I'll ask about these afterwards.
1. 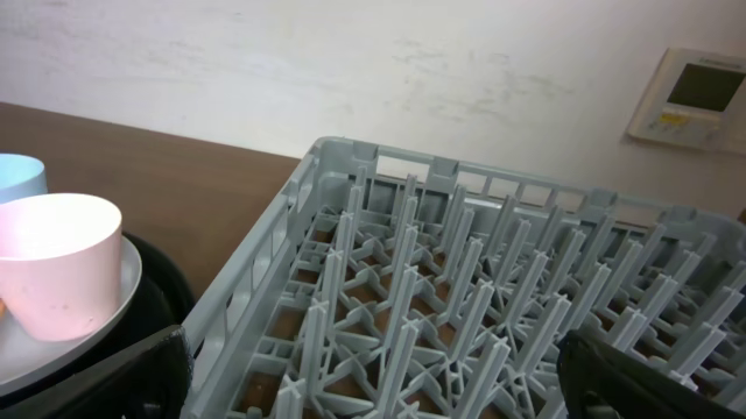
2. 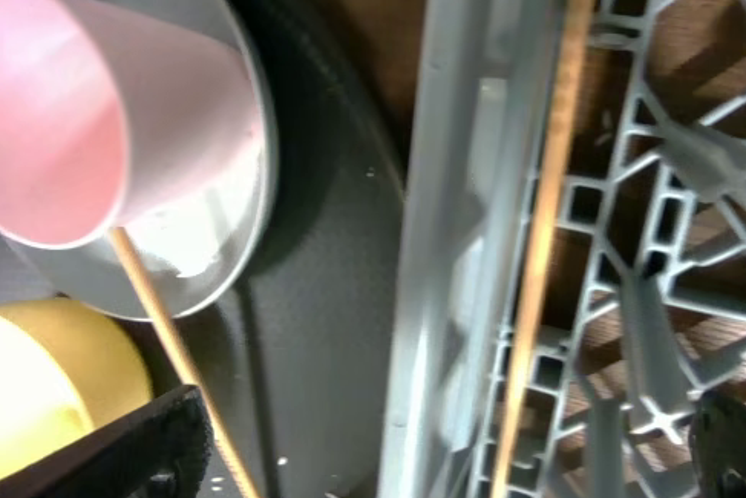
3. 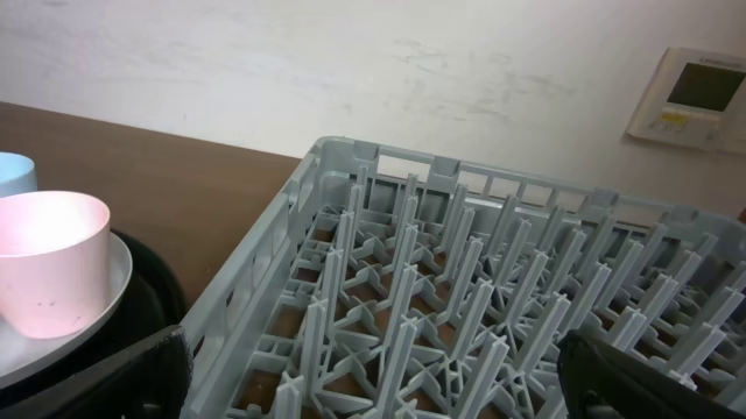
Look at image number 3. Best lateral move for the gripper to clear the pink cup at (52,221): right.
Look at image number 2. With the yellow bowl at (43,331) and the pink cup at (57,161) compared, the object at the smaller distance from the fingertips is the pink cup.
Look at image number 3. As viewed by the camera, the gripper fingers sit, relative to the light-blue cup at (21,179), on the right.
